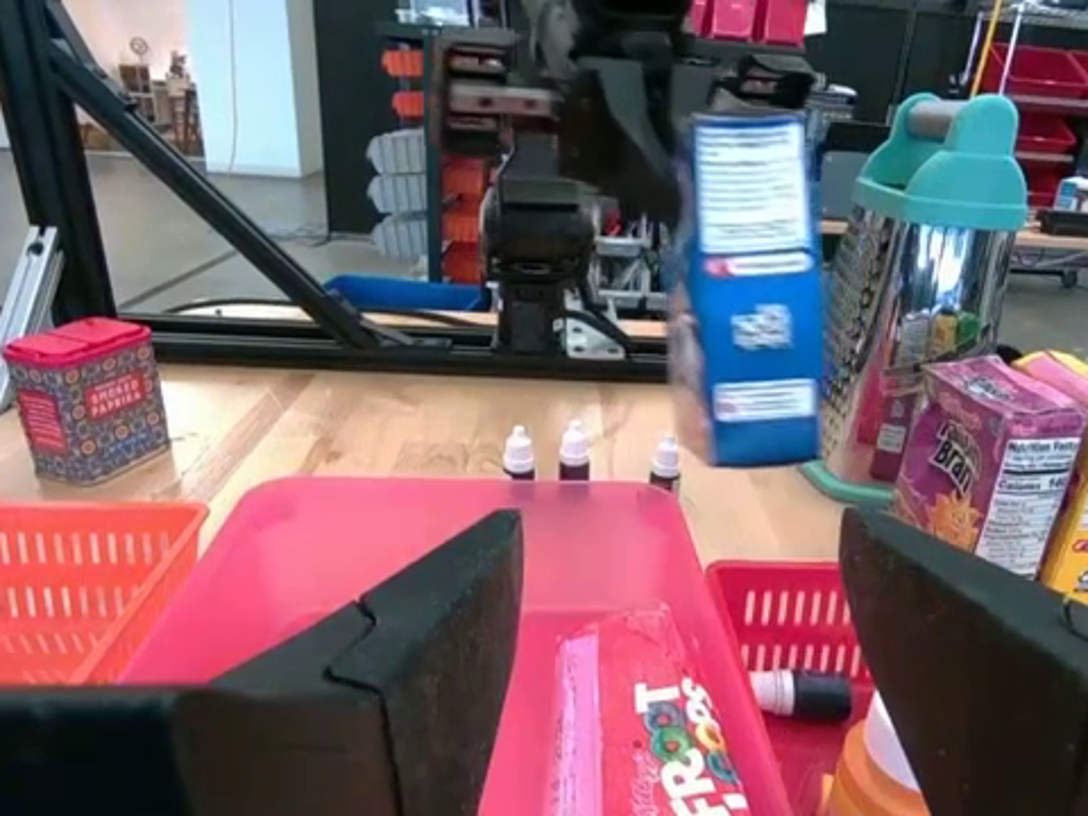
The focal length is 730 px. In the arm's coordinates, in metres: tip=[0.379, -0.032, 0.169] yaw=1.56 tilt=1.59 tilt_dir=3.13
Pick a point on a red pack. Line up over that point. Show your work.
Red pack: pixel (642, 760)
Going straight down, the gripper lands at: (656, 760)
Gap right in the picture ≈ -0.003 m
Gap up in the picture ≈ 0.000 m
Picture right, in the arm's axes = (cos(yaw), sin(yaw)) = (cos(1.56), sin(1.56)) = (0.011, 1.000)
Picture up, in the arm's axes = (-sin(yaw), cos(yaw)) = (-1.000, 0.011)
Move = gap right × picture right + gap up × picture up = -0.003 × (0.011, 1.000) + 0.000 × (-1.000, 0.011) = (0.000, -0.003) m
New position = tip + move = (0.379, -0.032) + (0.000, -0.003) = (0.379, -0.035) m
Distance to move = √(0.000² + (-0.003)²) = 0.003 m
Lined up before moving (within 0.02 m)? 0.003 < 0.02, so yes
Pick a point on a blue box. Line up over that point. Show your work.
Blue box: pixel (749, 370)
Going straight down, the gripper lands at: (656, 760)
Gap right in the picture ≈ 0.036 m
Gap up in the picture ≈ 0.143 m
Picture right, in the arm's axes = (cos(yaw), sin(yaw)) = (cos(1.56), sin(1.56)) = (0.011, 1.000)
Picture up, in the arm's axes = (-sin(yaw), cos(yaw)) = (-1.000, 0.011)
Move = gap right × picture right + gap up × picture up = 0.036 × (0.011, 1.000) + 0.143 × (-1.000, 0.011) = (-0.143, 0.038) m
New position = tip + move = (0.379, -0.032) + (-0.143, 0.038) = (0.236, 0.006) m
Distance to move = √((-0.143)² + 0.038²) = 0.148 m
Lined up before moving (within 0.02 m)? 0.148 ≥ 0.02, so no
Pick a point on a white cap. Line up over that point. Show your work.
White cap: pixel (572, 443)
Going straight down, the gripper lands at: (656, 760)
Gap right in the picture ≈ -0.028 m
Gap up in the picture ≈ 0.308 m
Picture right, in the arm's axes = (cos(yaw), sin(yaw)) = (cos(1.56), sin(1.56)) = (0.011, 1.000)
Picture up, in the arm's axes = (-sin(yaw), cos(yaw)) = (-1.000, 0.011)
Move = gap right × picture right + gap up × picture up = -0.028 × (0.011, 1.000) + 0.308 × (-1.000, 0.011) = (-0.308, -0.025) m
New position = tip + move = (0.379, -0.032) + (-0.308, -0.025) = (0.071, -0.057) m
Distance to move = √((-0.308)² + (-0.025)²) = 0.309 m
Lined up before moving (within 0.02 m)? 0.309 ≥ 0.02, so no
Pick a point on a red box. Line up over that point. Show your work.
Red box: pixel (85, 366)
Going straight down, the gripper lands at: (656, 760)
Gap right in the picture ≈ -0.303 m
Gap up in the picture ≈ 0.293 m
Picture right, in the arm's axes = (cos(yaw), sin(yaw)) = (cos(1.56), sin(1.56)) = (0.011, 1.000)
Picture up, in the arm's axes = (-sin(yaw), cos(yaw)) = (-1.000, 0.011)
Move = gap right × picture right + gap up × picture up = -0.303 × (0.011, 1.000) + 0.293 × (-1.000, 0.011) = (-0.296, -0.300) m
New position = tip + move = (0.379, -0.032) + (-0.296, -0.300) = (0.083, -0.332) m
Distance to move = √((-0.296)² + (-0.300)²) = 0.421 m
Lined up before moving (within 0.02 m)? 0.421 ≥ 0.02, so no
